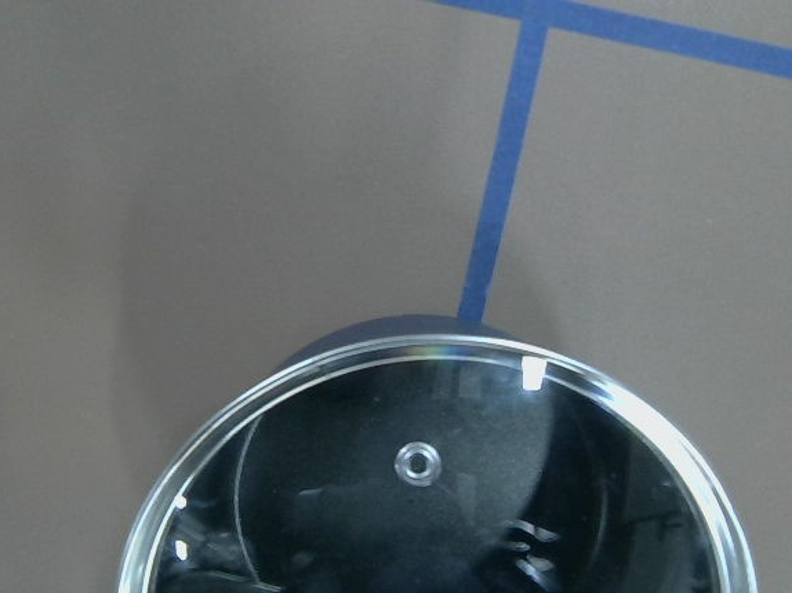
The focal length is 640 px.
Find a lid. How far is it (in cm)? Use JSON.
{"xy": [439, 497], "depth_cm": 23.7}
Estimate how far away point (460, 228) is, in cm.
24.3
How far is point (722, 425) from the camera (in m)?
0.257
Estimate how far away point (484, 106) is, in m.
0.235
